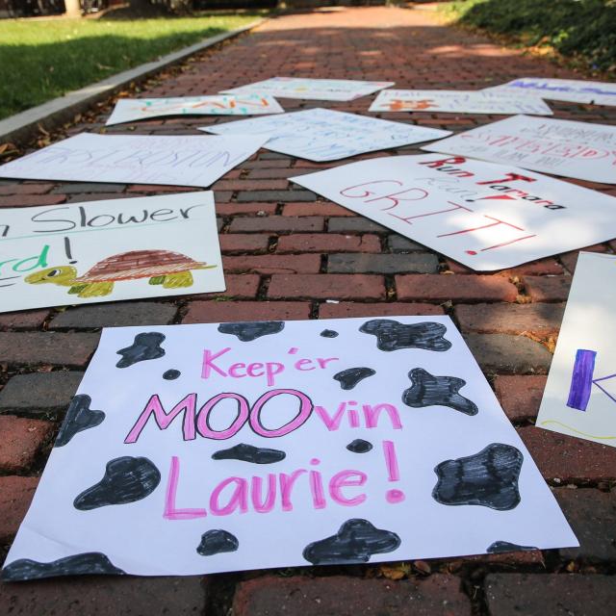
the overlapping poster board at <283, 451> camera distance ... 76.8 centimeters
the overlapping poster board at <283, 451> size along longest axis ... 55.0 centimeters
